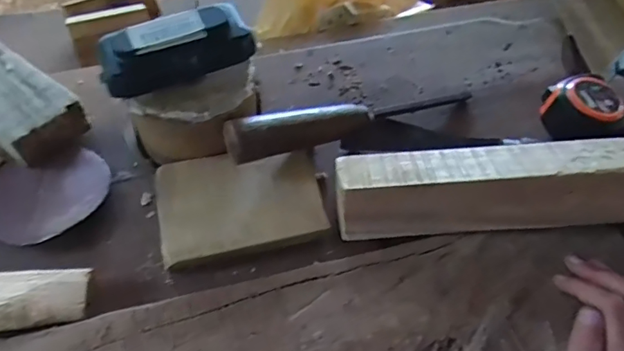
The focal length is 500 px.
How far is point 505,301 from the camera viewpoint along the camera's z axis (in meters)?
0.34

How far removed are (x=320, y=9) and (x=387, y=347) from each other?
0.40m

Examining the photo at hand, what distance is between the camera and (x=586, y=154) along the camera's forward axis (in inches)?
14.28

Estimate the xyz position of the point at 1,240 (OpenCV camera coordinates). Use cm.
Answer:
(-22.9, 4.8, 37.0)

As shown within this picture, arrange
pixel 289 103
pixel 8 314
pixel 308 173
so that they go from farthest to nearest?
pixel 289 103 → pixel 308 173 → pixel 8 314

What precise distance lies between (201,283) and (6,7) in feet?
8.46

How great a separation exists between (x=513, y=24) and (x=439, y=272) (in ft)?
1.04

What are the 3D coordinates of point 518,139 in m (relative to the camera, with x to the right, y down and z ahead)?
(0.171, -0.030, 0.416)

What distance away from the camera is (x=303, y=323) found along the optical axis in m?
0.33

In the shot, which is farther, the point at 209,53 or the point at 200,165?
the point at 200,165

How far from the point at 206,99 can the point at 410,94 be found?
20.1cm

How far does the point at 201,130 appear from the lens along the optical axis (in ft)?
1.21

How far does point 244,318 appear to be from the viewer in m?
0.33

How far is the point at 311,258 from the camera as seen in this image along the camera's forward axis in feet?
1.24

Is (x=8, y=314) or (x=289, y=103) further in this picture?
(x=289, y=103)

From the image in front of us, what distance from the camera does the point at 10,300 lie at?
31.9 cm

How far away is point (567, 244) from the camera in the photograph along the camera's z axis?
14.46 inches

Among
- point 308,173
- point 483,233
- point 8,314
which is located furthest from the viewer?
point 308,173

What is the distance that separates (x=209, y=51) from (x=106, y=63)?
0.07 metres

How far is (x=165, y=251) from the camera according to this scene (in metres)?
0.36

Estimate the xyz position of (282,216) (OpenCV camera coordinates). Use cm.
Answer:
(-2.2, 3.1, 37.6)

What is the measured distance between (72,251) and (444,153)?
286 millimetres

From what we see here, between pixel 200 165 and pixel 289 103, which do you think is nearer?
pixel 200 165
